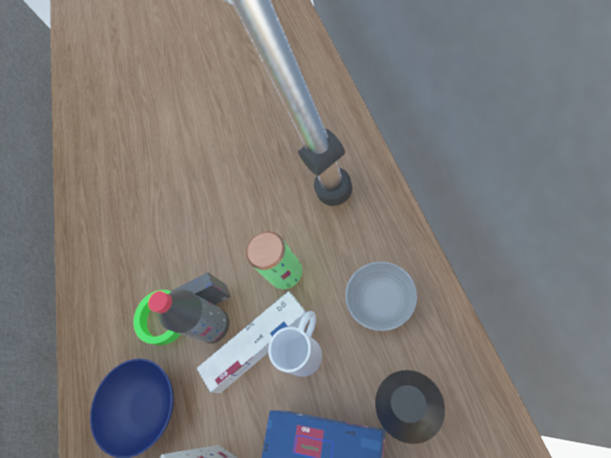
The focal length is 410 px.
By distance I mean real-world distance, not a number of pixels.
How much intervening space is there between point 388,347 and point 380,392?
21.1 cm

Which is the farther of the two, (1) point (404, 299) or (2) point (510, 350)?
(2) point (510, 350)

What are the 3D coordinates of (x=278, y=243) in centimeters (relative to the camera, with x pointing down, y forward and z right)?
(2.4, 64.6, -4.3)

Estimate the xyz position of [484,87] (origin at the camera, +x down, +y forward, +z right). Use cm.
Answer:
(-20.7, 59.1, 26.1)

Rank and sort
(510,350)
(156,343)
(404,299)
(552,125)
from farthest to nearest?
1. (510,350)
2. (156,343)
3. (404,299)
4. (552,125)

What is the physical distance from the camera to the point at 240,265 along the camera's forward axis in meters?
0.78

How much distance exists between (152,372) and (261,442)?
0.23 meters

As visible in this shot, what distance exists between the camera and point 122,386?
0.72 m

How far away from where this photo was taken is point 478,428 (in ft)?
1.92

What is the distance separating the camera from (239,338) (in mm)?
685

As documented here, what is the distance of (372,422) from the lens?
622 millimetres

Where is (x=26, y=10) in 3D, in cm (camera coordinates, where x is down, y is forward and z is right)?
(-78.9, 146.0, -100.6)

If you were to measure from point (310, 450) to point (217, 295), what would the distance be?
12.05 inches

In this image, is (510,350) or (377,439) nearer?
(377,439)

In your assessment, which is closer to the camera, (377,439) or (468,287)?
(377,439)

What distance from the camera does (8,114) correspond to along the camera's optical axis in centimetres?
115.1

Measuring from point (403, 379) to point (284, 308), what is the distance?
28.6 cm

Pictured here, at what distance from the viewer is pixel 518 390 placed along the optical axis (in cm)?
104.1

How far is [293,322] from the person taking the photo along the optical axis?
26.56 inches

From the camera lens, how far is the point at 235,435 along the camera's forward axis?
661 mm

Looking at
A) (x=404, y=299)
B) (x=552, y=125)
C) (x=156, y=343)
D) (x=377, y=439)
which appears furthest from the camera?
(x=156, y=343)

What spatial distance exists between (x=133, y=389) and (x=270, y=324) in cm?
28.5

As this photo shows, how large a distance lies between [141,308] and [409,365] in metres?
0.50
